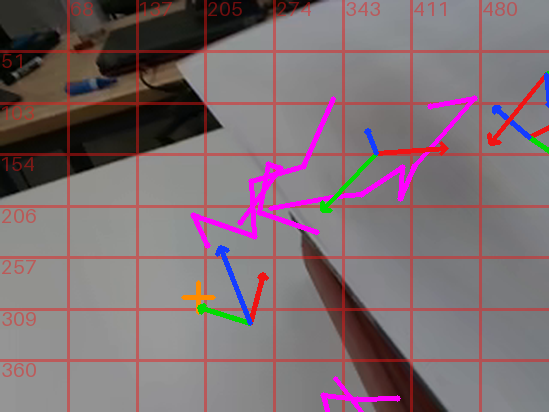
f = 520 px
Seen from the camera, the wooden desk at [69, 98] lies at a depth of 107.5cm.
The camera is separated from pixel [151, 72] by 107.9cm.
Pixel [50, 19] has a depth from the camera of 148.3cm.
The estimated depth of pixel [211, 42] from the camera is 109.4cm.
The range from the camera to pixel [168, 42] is 109.1cm.
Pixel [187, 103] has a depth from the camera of 105.0cm.
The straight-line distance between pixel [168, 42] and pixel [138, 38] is 11.0cm.
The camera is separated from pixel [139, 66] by 109.8cm.
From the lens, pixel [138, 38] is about 115.9cm away.
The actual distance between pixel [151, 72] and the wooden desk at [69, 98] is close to 17.6cm.
